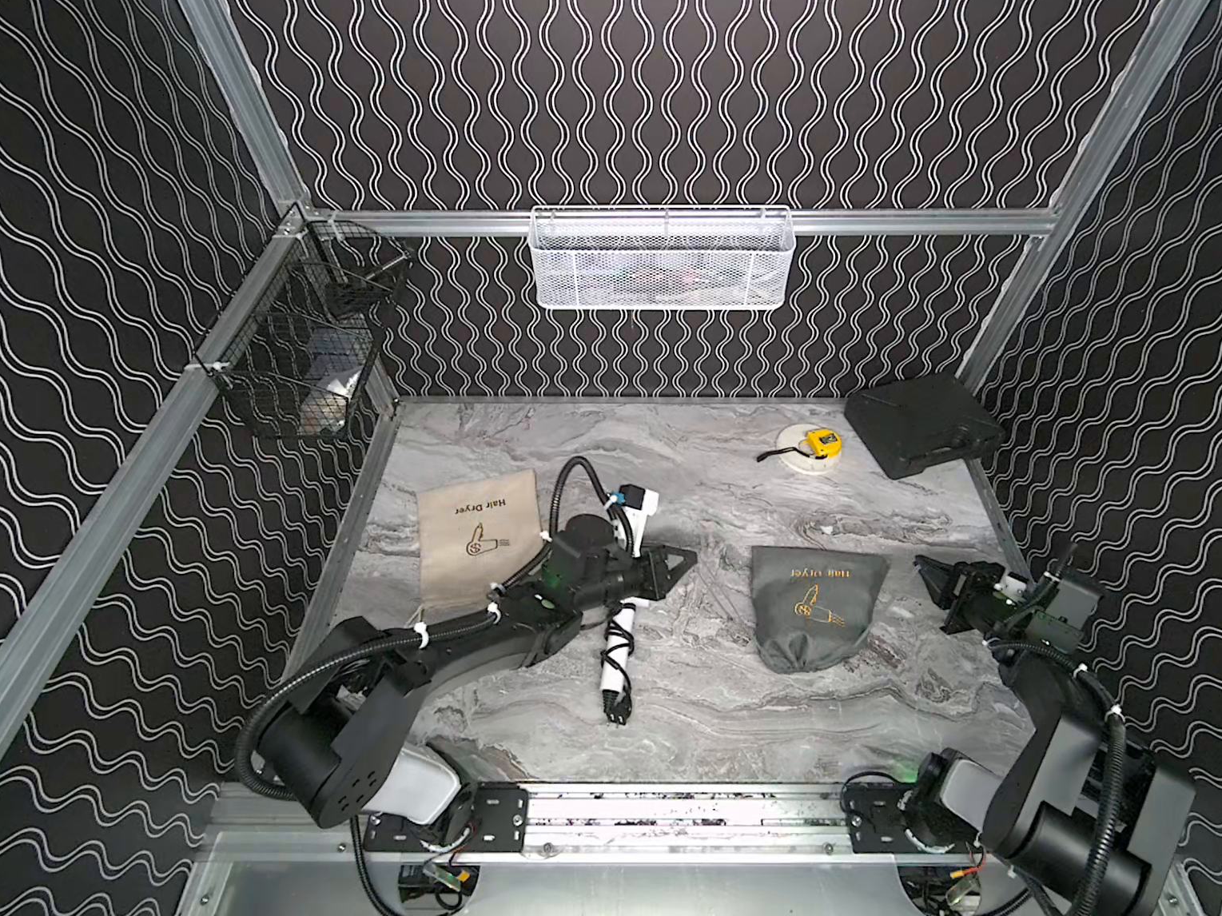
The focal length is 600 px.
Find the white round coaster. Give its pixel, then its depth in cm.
(794, 436), 116.8 cm
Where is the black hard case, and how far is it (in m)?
(942, 417), 1.143 m
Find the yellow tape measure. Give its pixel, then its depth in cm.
(825, 443), 112.8 cm
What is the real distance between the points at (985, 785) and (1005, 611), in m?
0.234
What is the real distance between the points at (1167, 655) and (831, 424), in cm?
61.6
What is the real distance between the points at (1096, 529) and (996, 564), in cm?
22.6
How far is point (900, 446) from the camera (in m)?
1.084
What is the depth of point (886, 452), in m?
1.097
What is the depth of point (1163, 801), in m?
0.419
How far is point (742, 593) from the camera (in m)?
0.963
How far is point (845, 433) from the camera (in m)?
1.174
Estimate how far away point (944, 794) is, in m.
0.653
